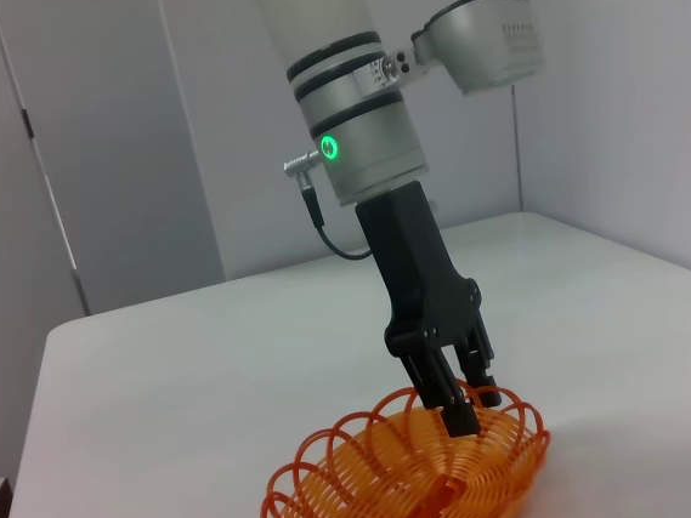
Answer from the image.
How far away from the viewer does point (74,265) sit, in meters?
Point (74,265) sits about 1.064m away.
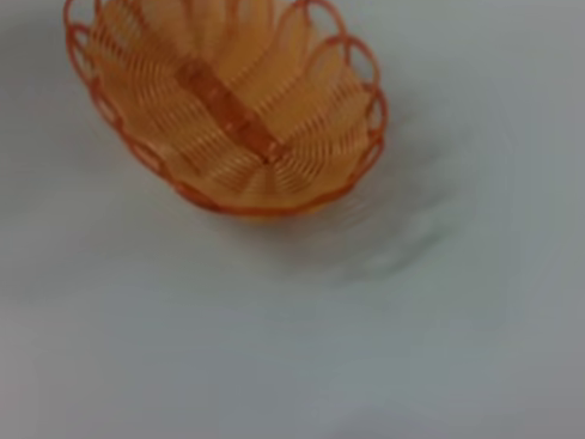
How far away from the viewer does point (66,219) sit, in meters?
Point (66,219) sits about 0.358m away.
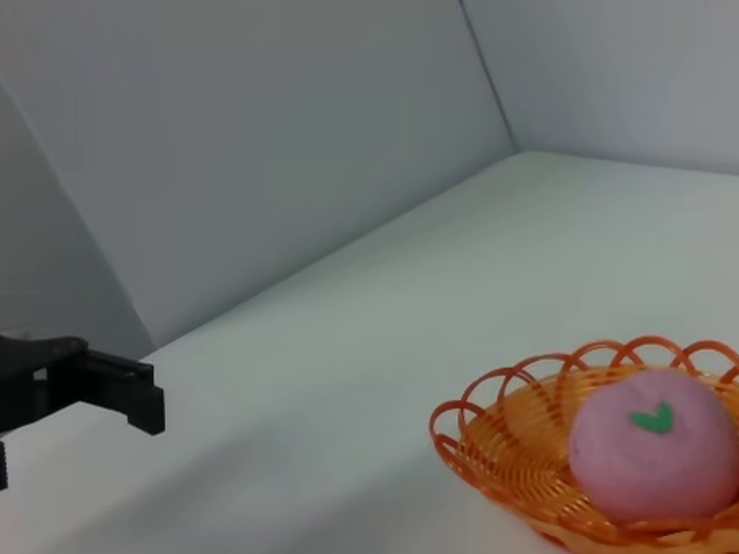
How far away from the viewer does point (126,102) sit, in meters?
Point (126,102) sits about 0.838m away.
